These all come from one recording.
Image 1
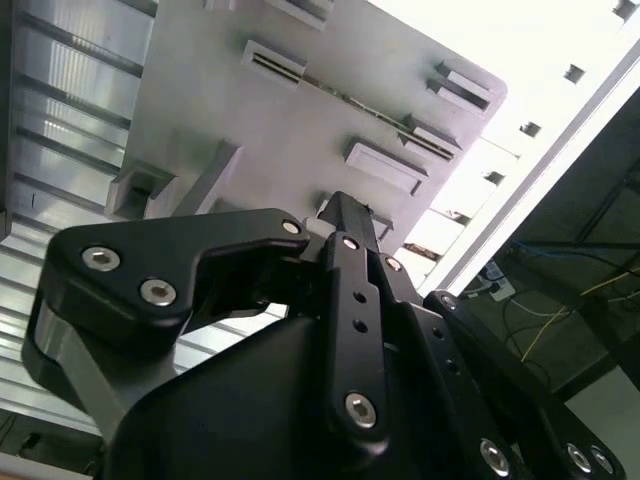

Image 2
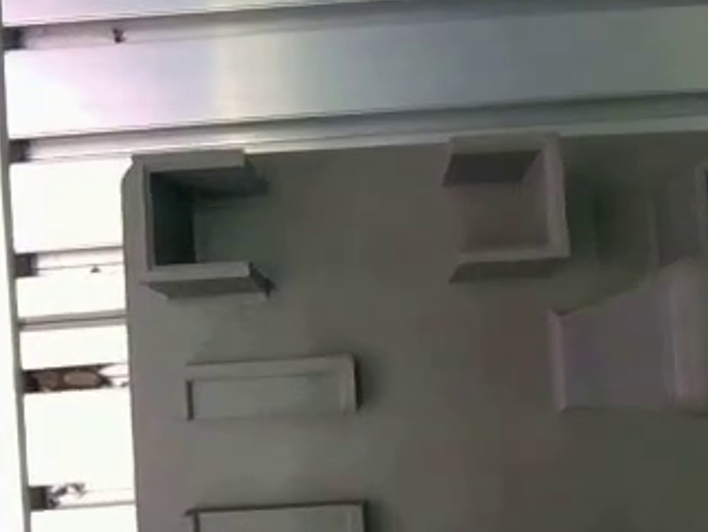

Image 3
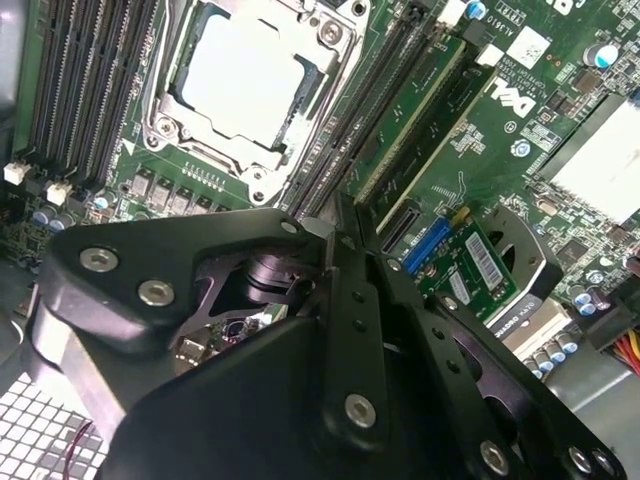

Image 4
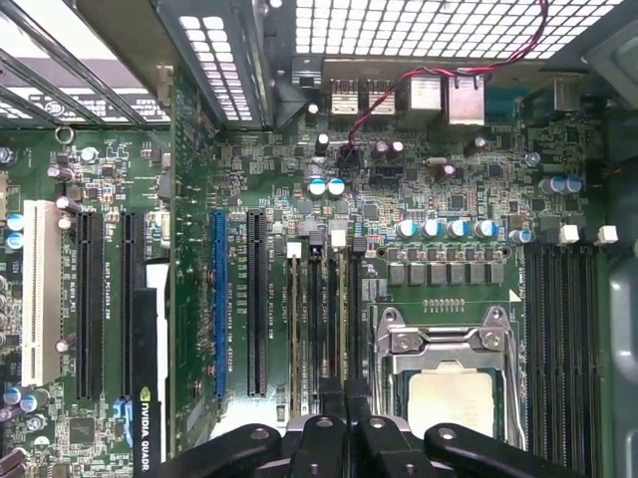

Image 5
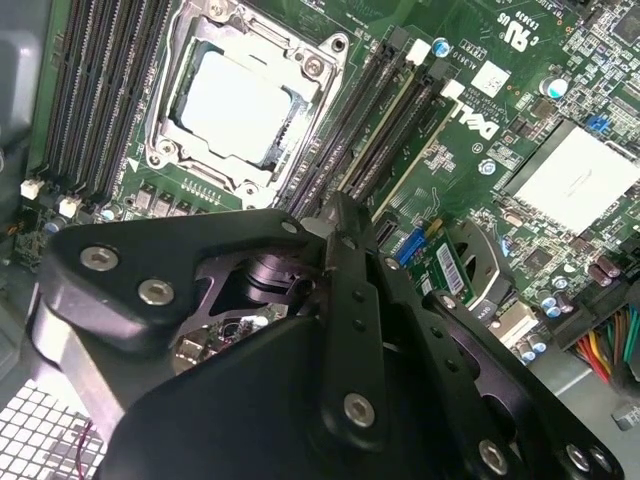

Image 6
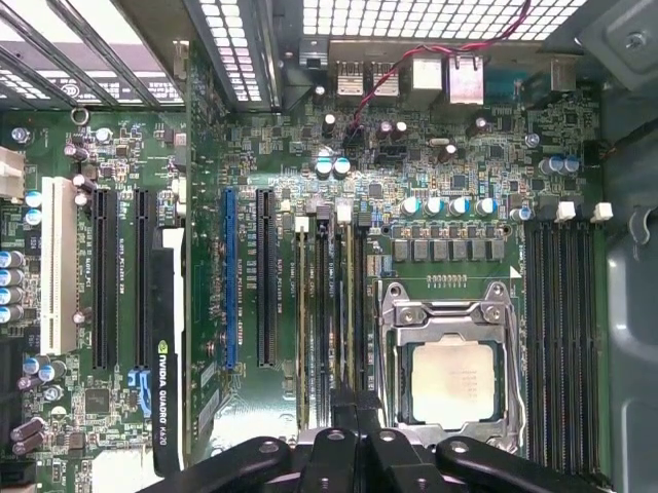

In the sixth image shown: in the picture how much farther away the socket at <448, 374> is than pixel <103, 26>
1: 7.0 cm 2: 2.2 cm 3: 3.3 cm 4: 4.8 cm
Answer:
1
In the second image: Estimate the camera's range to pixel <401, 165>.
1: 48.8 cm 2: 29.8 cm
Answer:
2
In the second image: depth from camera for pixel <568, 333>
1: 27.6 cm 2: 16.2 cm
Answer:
1
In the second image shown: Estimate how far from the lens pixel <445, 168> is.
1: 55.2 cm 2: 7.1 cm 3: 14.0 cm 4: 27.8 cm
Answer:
4
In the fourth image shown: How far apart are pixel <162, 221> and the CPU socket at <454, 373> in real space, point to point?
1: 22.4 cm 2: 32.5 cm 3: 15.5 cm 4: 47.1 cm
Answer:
3
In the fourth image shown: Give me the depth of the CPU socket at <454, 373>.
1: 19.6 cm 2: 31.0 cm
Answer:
1
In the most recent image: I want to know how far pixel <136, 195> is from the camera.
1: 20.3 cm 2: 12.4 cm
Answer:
1
